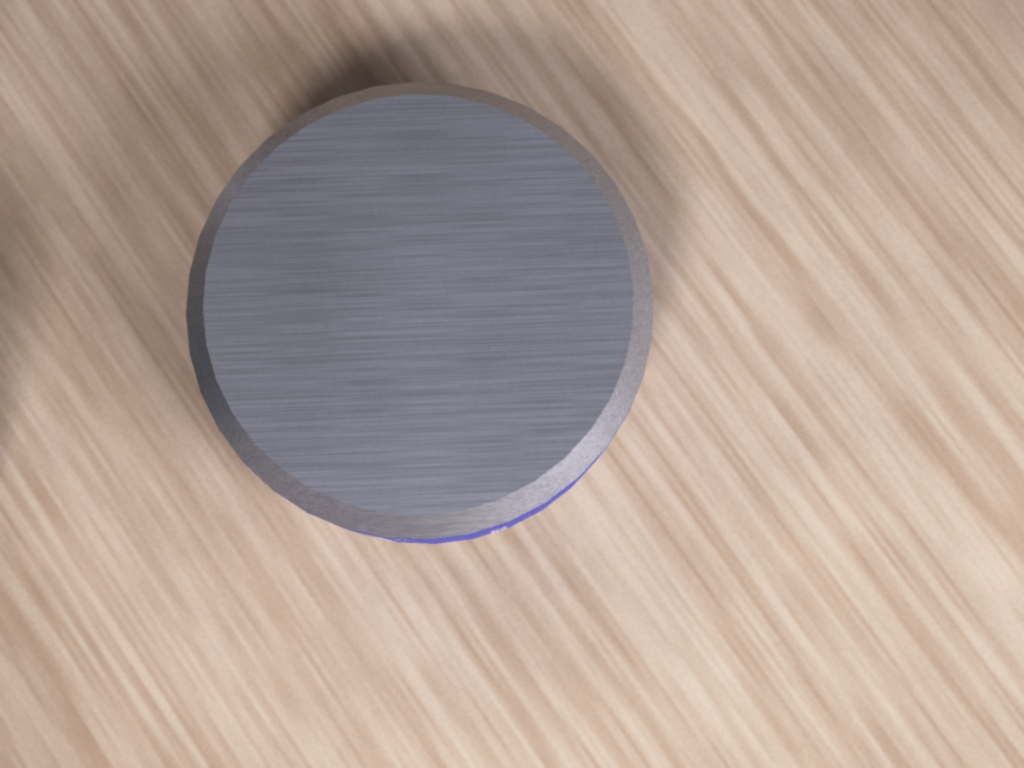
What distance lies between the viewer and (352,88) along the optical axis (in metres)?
0.268

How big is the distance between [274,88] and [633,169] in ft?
0.256

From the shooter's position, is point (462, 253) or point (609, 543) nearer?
point (462, 253)

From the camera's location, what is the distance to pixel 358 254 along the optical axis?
0.227 meters

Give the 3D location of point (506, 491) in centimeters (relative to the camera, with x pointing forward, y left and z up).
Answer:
(22.0, 0.1, -1.9)

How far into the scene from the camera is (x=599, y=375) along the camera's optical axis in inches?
8.81

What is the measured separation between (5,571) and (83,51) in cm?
11.0

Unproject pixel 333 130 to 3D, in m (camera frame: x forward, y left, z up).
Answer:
(0.230, 0.033, 0.046)

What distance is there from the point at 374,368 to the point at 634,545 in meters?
0.068

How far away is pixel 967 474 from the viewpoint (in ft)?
0.842

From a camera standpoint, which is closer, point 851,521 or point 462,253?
point 462,253

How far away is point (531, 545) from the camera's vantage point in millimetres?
254

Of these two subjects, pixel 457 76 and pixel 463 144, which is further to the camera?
pixel 457 76

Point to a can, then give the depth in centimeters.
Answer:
[420, 312], 22.5 centimeters

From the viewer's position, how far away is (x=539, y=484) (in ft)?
0.727

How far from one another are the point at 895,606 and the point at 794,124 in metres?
0.102

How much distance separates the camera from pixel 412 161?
229 mm

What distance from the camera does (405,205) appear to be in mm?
228
